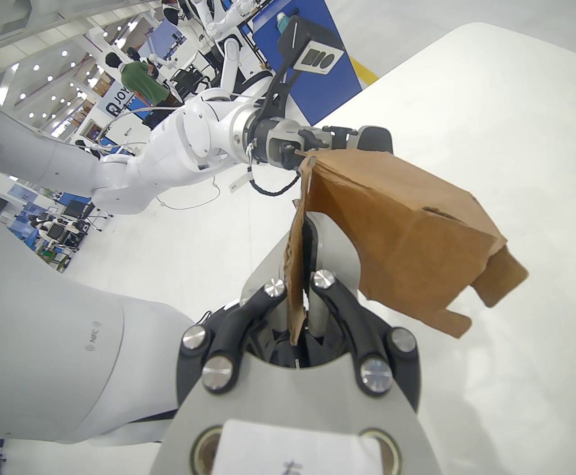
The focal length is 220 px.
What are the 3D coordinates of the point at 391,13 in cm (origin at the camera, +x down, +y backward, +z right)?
(-224.1, -214.3, 99.7)

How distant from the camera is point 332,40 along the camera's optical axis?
0.687 ft

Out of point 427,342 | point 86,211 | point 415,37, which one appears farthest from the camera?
point 86,211

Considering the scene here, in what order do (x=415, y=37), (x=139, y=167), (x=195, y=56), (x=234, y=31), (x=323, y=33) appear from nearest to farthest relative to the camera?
1. (x=323, y=33)
2. (x=139, y=167)
3. (x=415, y=37)
4. (x=234, y=31)
5. (x=195, y=56)

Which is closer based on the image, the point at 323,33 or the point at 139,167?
the point at 323,33

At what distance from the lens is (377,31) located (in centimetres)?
210.8

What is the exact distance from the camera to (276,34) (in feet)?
3.63

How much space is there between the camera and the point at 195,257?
1933mm

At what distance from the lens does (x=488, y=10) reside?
4.732ft

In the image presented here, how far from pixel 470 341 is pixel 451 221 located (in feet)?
0.85

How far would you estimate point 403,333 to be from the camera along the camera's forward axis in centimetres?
7.1

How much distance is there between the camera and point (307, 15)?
1058 mm

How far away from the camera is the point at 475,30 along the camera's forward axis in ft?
1.60

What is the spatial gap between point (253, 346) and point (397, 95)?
0.64 metres

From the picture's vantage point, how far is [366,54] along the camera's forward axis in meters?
2.01

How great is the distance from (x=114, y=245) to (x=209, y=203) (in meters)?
2.24

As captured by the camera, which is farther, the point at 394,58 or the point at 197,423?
the point at 394,58

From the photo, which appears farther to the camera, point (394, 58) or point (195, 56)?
point (195, 56)

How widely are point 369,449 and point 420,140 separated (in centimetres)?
50.3

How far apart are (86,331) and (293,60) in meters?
0.40

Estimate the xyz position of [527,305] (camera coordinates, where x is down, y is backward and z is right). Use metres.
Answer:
(0.092, -0.244, 0.274)

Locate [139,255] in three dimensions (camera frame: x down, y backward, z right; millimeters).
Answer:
(347, -2587, -1928)

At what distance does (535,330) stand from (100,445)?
614 mm
